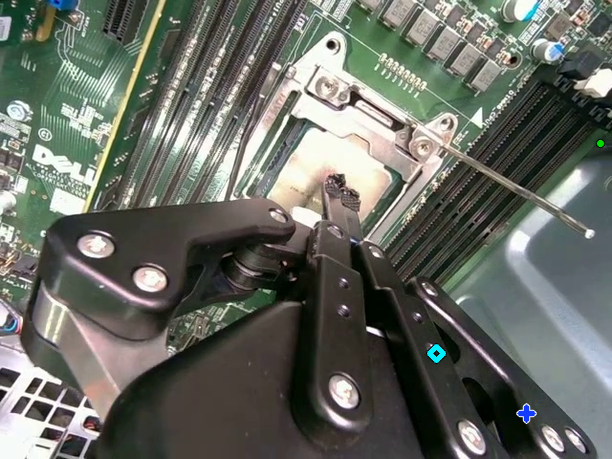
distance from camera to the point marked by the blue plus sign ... 84 mm.
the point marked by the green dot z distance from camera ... 159 mm.
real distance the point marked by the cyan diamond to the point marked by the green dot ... 138 mm.
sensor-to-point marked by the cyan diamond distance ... 85 mm.
